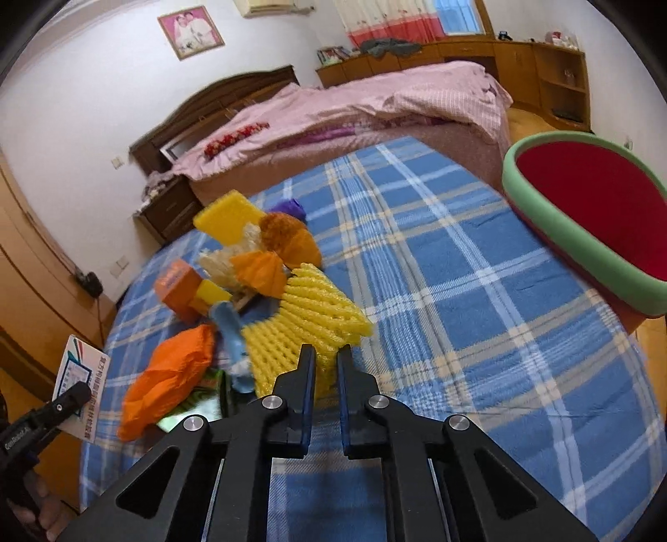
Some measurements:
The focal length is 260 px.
### Now find how far the yellow foam netting at [308, 317] is from the spot at [307, 475]. (Unit: centimeters)
8.8

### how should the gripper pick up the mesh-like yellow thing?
Pinch it gently, it's soft and squashy

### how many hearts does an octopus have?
An octopus has three hearts.

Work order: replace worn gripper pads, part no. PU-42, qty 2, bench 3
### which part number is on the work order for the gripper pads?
PU-42

### what depth is the yellow foam netting at [308, 317] at
(Unit: centimeters)
13.9

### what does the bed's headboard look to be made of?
Dark wood

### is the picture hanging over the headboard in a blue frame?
No, the frame is reddish-brown

